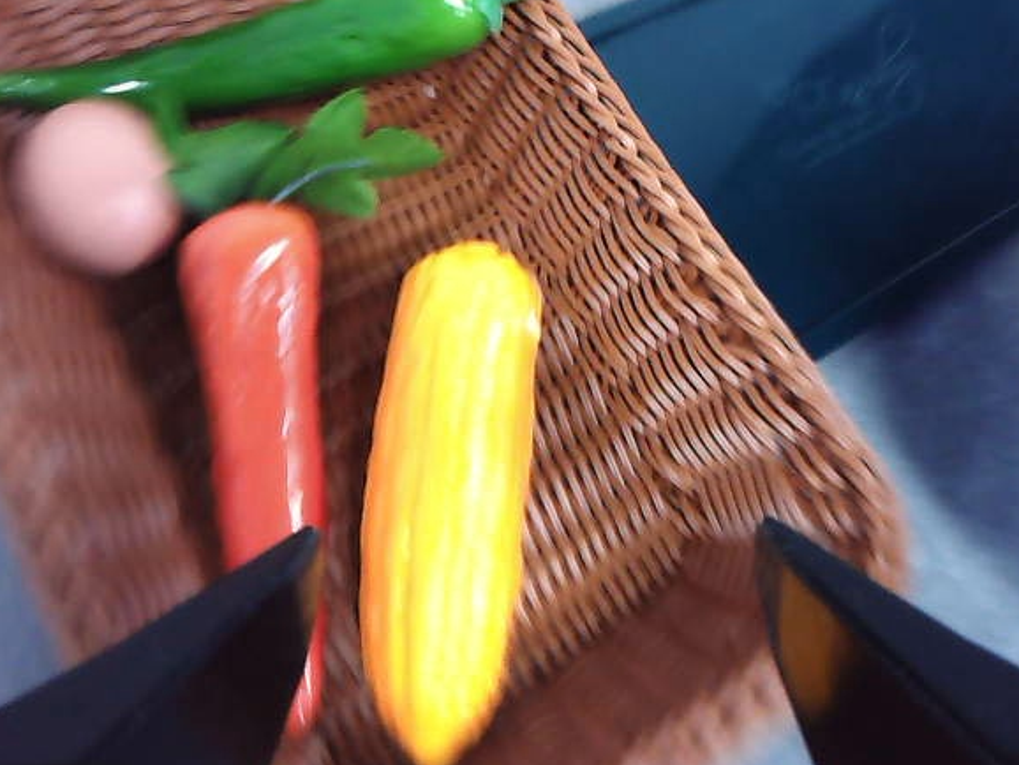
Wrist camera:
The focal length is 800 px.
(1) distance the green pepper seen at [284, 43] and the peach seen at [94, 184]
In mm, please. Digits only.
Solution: 73
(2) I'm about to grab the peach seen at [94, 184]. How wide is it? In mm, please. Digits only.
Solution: 45
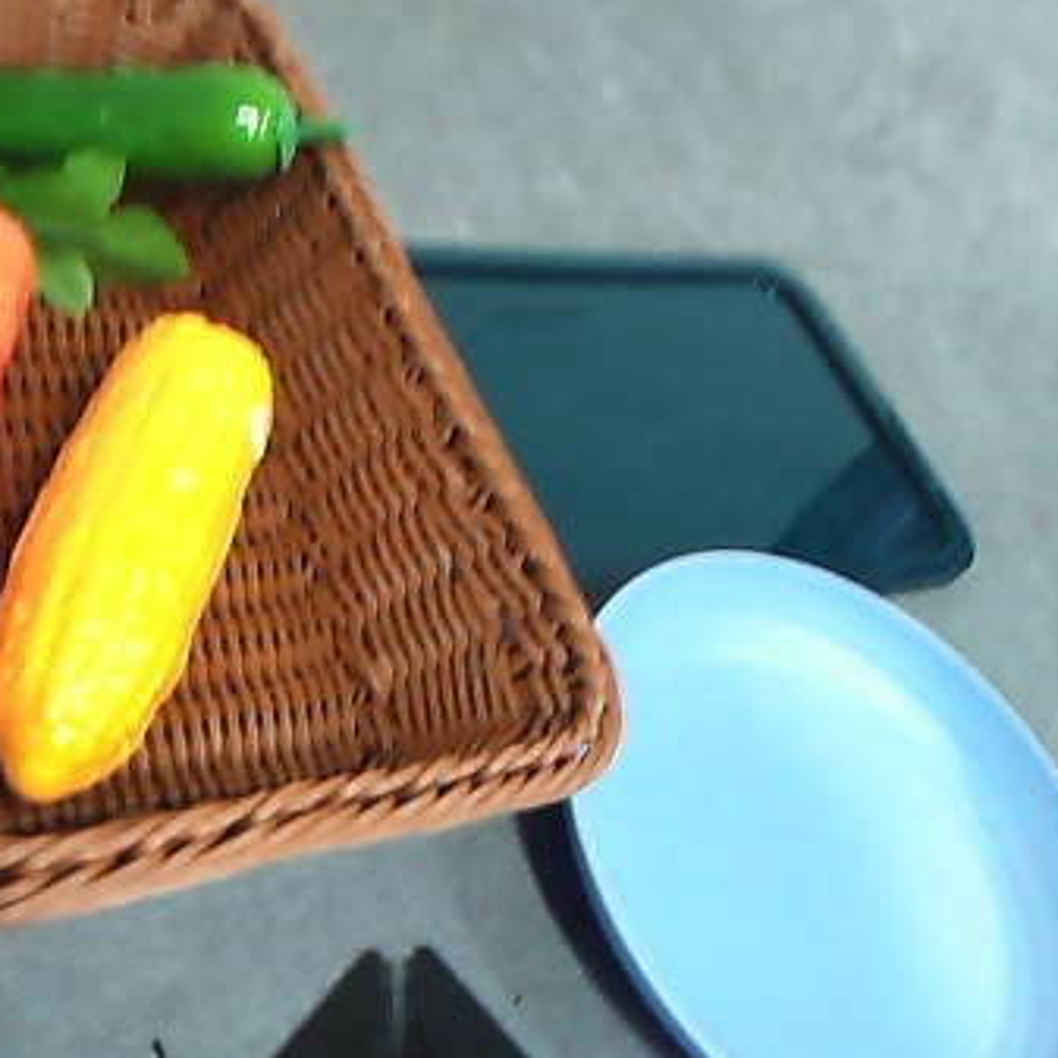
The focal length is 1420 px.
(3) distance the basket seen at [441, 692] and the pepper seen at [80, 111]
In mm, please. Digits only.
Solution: 192
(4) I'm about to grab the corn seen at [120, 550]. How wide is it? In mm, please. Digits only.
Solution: 45
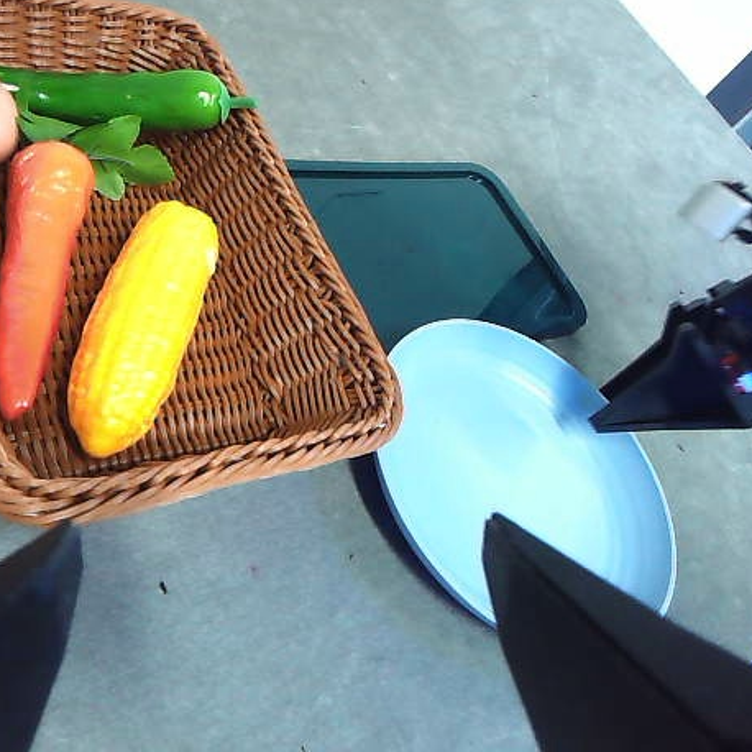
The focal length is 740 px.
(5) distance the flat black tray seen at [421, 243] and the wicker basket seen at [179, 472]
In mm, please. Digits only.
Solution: 316
